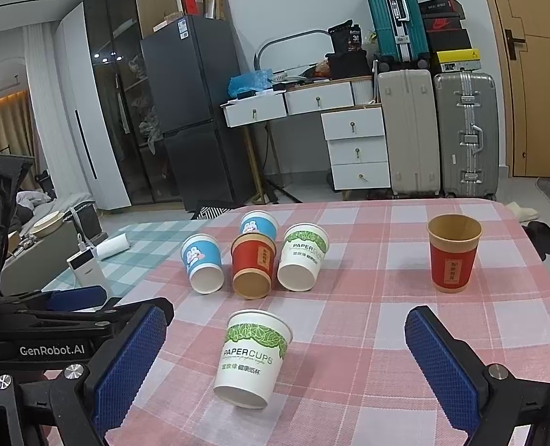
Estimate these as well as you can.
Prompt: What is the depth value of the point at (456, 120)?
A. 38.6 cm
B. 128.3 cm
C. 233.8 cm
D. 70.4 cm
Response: B

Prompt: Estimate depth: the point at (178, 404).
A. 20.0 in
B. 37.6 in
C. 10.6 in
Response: C

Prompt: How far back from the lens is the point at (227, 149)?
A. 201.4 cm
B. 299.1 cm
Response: A

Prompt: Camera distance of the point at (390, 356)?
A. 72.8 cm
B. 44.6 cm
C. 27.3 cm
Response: C

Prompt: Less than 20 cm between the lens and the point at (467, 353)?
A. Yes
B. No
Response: A

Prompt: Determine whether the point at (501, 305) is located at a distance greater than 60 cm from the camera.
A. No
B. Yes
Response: A

